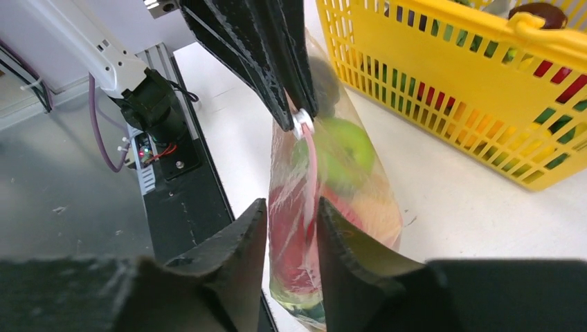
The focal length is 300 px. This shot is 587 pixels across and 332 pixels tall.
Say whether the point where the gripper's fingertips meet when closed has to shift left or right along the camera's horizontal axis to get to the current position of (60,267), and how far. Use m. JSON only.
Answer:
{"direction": "left", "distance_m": 0.024}

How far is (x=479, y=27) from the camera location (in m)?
0.275

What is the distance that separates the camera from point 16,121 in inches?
28.00

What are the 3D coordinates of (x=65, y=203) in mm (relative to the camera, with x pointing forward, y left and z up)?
(557, 428, -67)

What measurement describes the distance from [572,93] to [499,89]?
0.061 m

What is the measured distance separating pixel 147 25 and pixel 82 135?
0.318m

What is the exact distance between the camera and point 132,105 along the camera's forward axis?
48.0 cm

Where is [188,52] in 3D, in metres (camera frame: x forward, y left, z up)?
(0.729, 0.254, 0.284)

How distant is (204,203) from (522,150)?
462mm

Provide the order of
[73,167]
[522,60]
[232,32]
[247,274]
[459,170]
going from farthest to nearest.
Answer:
[73,167], [459,170], [522,60], [232,32], [247,274]

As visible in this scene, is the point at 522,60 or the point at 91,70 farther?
the point at 91,70

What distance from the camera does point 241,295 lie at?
65 millimetres

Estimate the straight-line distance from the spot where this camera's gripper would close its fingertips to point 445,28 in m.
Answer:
0.286

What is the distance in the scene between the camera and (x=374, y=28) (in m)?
0.392

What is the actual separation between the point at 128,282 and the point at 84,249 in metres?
0.588

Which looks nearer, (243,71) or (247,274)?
(247,274)

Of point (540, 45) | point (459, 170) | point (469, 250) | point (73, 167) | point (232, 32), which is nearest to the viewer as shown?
point (232, 32)

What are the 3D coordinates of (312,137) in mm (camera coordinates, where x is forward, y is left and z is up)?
(153, -11, 15)

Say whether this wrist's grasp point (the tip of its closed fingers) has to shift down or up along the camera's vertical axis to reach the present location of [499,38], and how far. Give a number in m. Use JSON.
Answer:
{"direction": "up", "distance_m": 0.137}

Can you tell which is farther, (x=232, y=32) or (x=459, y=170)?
(x=459, y=170)

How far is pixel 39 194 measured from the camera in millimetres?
581

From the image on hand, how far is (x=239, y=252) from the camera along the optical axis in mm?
81

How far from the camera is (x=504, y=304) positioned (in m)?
0.029

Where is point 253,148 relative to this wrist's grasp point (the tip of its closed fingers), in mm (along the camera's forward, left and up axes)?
(395, 69, 53)

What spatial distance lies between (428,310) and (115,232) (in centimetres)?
57.7

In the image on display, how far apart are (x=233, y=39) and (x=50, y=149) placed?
0.715 m

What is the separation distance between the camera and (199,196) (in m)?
0.507
